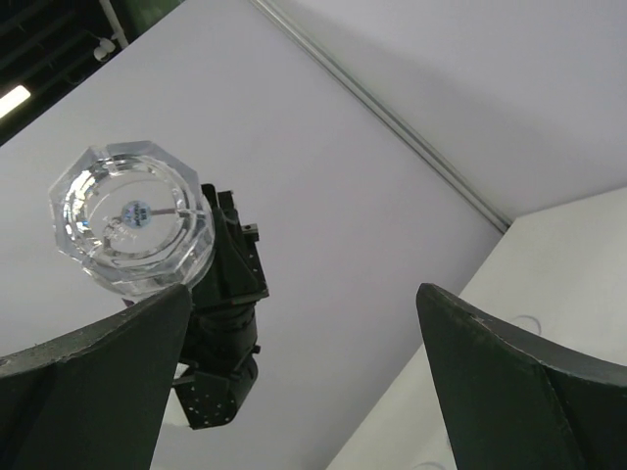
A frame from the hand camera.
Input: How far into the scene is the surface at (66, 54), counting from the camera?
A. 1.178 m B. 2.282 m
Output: B. 2.282 m
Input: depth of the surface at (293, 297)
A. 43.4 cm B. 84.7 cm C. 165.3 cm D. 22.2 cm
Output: B. 84.7 cm
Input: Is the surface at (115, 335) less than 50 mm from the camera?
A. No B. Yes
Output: A. No
